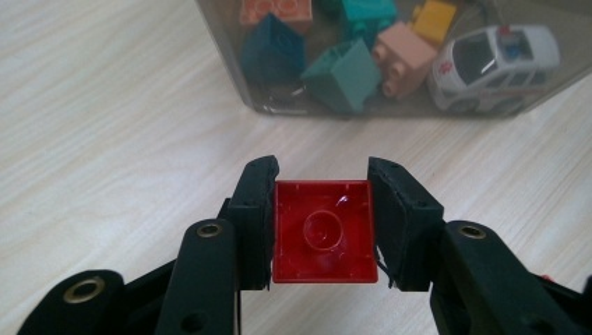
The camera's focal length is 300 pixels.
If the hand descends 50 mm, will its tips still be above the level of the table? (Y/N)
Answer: Y
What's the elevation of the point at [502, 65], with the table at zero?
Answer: around 41 mm
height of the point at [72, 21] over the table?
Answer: around 0 mm
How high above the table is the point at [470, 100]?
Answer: around 17 mm
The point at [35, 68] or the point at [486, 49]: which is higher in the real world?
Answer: the point at [486, 49]
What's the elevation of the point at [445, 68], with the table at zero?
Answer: around 26 mm
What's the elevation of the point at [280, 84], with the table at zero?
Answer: around 35 mm
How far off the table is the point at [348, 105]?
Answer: around 17 mm
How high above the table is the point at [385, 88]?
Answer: around 30 mm
